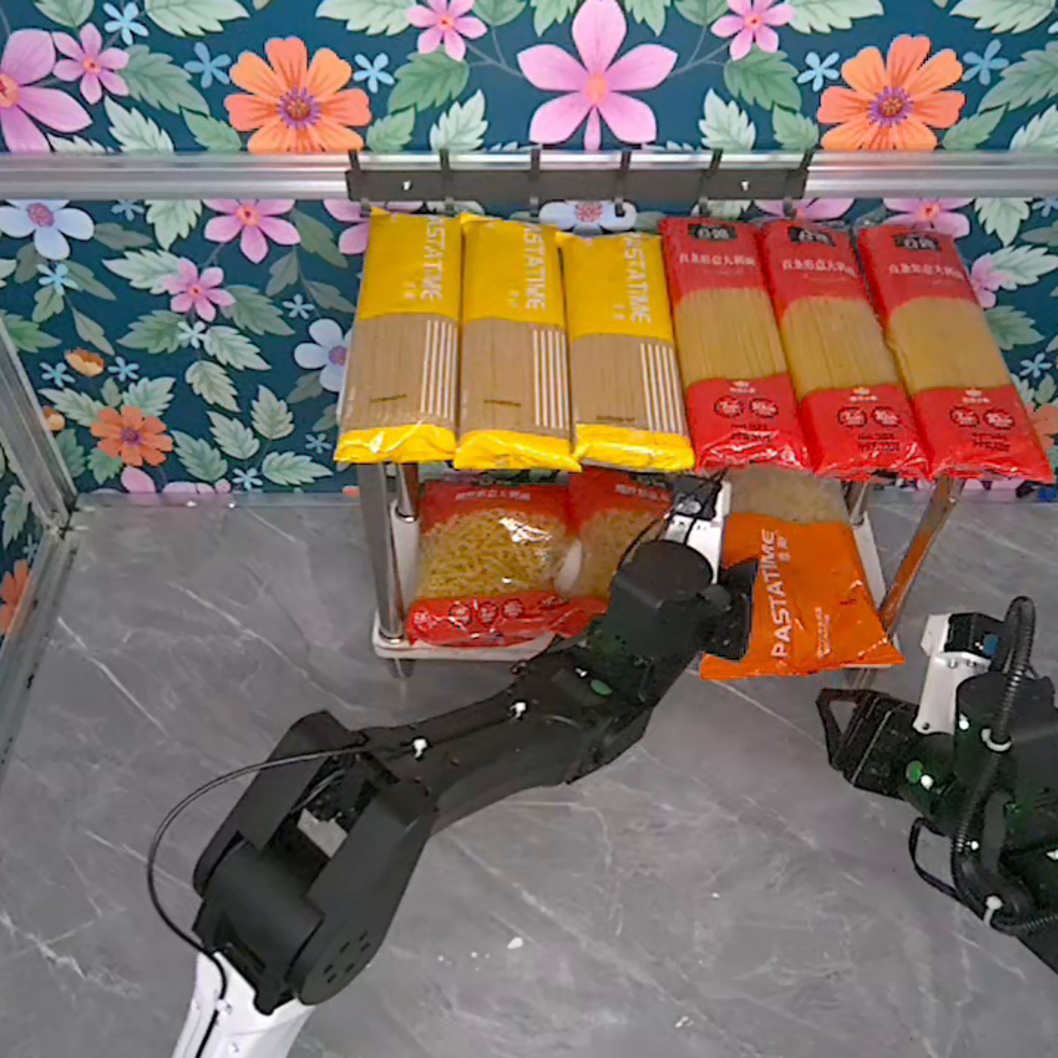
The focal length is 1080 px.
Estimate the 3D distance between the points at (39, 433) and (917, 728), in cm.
95.4
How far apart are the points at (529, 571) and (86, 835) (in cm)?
47.1
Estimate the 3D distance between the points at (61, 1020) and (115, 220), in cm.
70.2
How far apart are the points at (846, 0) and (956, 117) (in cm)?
15.3
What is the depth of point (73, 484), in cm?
126.4
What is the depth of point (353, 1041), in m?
0.866
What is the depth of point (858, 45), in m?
0.872
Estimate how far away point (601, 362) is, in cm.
81.3
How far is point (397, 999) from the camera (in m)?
0.893
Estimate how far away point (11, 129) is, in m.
0.934
